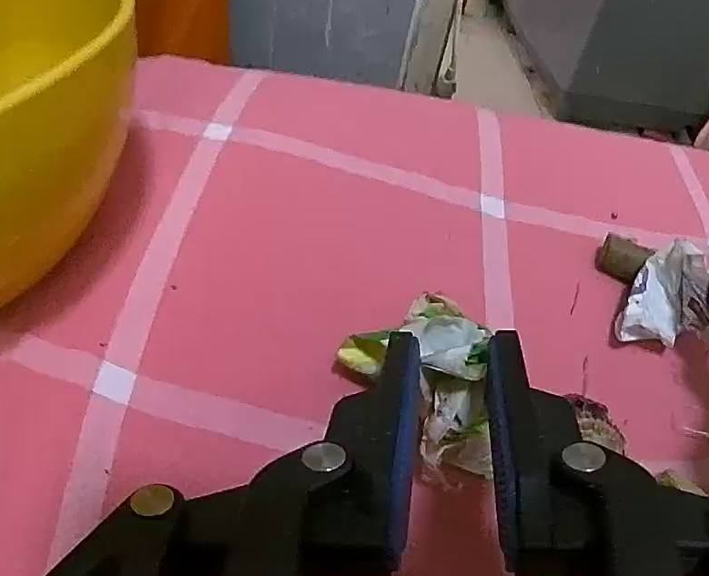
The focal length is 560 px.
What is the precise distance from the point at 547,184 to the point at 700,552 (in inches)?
6.87

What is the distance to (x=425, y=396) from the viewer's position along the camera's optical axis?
0.129 metres

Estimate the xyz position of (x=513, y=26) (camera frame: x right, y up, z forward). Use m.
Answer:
(0.387, 0.649, 1.242)

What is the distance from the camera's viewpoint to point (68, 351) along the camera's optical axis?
0.133 meters

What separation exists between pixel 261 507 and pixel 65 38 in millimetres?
171

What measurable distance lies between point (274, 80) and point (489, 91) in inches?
40.48

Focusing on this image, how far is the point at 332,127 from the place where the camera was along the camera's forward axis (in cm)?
20.9

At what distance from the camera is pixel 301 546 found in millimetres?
67

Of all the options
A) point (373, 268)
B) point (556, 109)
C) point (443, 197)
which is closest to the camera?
point (373, 268)

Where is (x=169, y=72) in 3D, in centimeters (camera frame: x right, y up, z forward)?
(-8.1, 8.7, 21.5)

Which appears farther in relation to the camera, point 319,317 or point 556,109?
point 556,109

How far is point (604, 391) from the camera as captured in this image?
158 mm

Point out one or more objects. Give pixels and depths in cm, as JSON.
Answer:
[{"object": "green crumpled wrapper", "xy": [444, 336], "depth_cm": 13.5}]

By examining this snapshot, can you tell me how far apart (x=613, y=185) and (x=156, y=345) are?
0.624 feet

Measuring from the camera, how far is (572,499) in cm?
7.4

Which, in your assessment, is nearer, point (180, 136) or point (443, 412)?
point (443, 412)

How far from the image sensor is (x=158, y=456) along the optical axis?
124 millimetres

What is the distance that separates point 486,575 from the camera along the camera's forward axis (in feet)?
0.395
